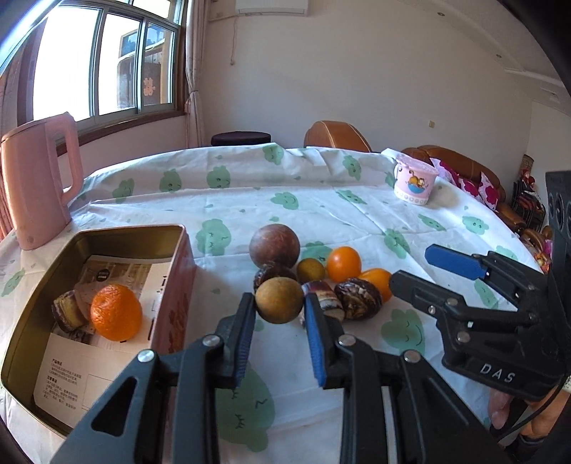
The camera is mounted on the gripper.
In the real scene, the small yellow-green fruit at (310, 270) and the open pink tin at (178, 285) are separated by 113 millimeters, point to point.
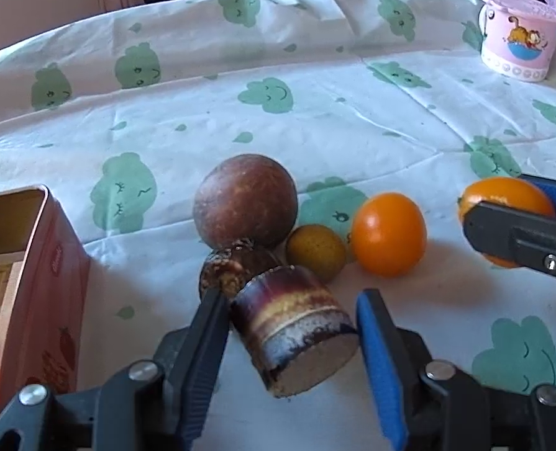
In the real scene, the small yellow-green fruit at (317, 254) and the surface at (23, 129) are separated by 284 millimeters, point to point.
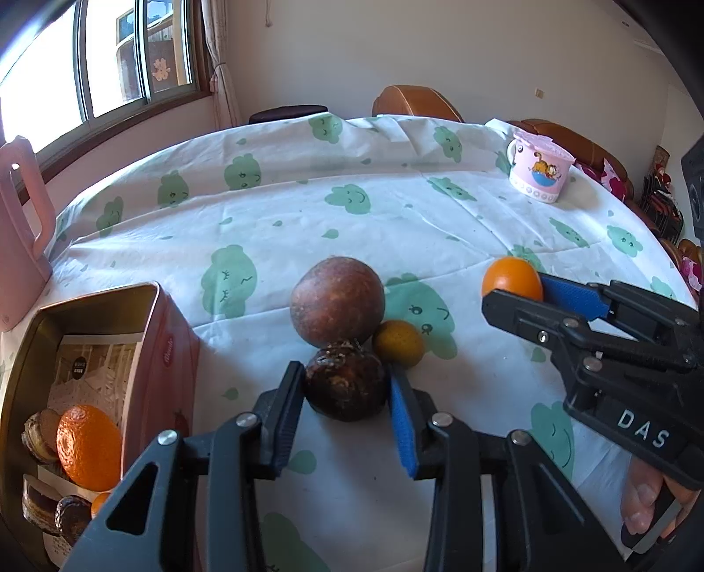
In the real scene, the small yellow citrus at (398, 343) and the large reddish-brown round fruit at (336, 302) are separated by 36 millimeters, point to point.
